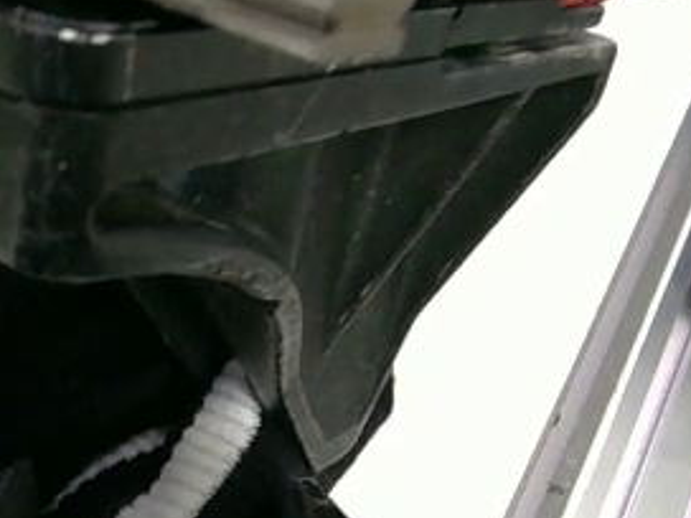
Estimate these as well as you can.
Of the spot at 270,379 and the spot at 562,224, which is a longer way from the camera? That's the spot at 562,224.
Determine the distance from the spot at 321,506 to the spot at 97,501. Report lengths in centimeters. Around 3.9 centimeters.
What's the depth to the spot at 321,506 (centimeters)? 12.6 centimeters.
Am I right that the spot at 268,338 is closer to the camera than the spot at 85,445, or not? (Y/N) Y
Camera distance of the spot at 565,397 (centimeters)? The depth is 26.0 centimeters.
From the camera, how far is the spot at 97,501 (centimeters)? Approximately 14.4 centimeters.
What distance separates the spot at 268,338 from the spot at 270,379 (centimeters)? Looks like 1.5 centimeters.
